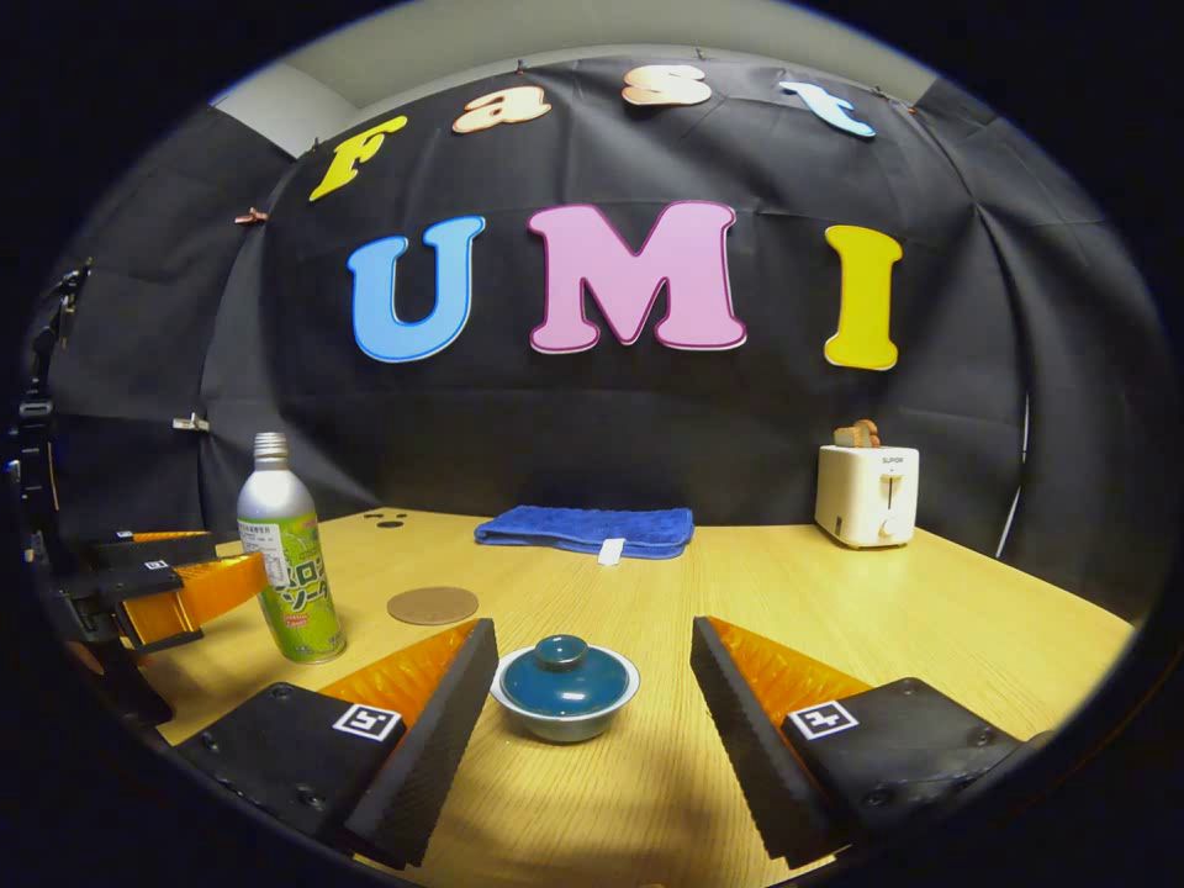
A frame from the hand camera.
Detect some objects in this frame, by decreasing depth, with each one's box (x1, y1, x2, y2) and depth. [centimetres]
1. blue letter U: [347, 216, 485, 363]; 68.7 cm
2. blue towel: [475, 506, 693, 559]; 60.7 cm
3. pink letter M: [528, 201, 746, 353]; 58.6 cm
4. yellow letter I: [824, 226, 902, 370]; 56.5 cm
5. white toaster: [815, 445, 919, 548]; 46.7 cm
6. round brown coaster: [387, 587, 479, 625]; 35.5 cm
7. teal lidded bowl: [491, 634, 640, 742]; 15.7 cm

